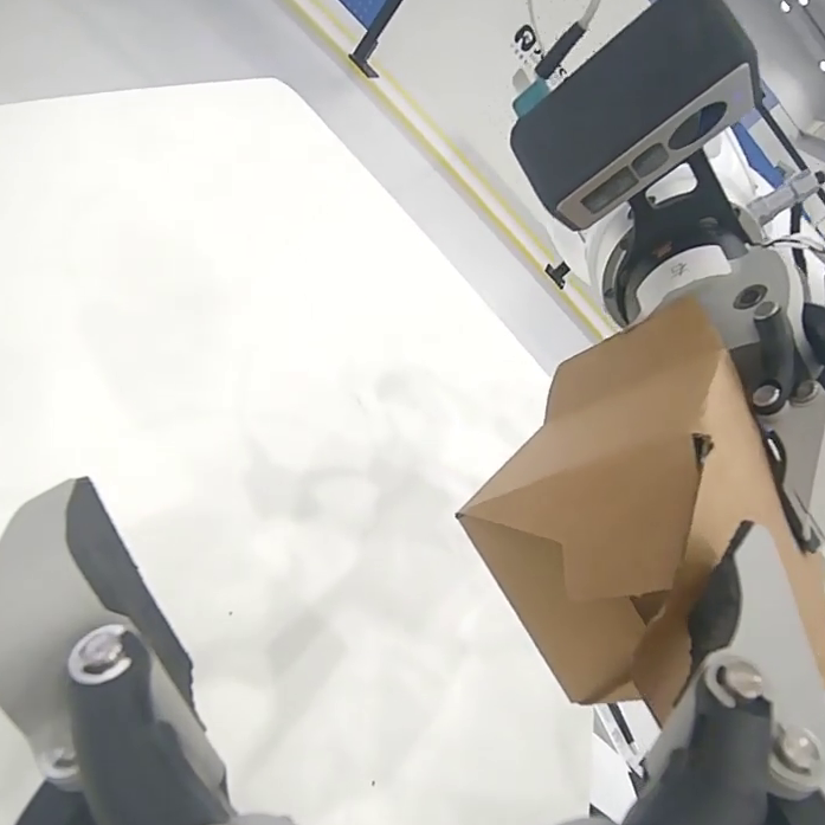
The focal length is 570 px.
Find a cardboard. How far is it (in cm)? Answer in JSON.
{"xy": [614, 513], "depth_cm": 14.7}
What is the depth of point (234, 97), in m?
0.526
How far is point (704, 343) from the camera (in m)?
0.189
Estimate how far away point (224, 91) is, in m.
0.517
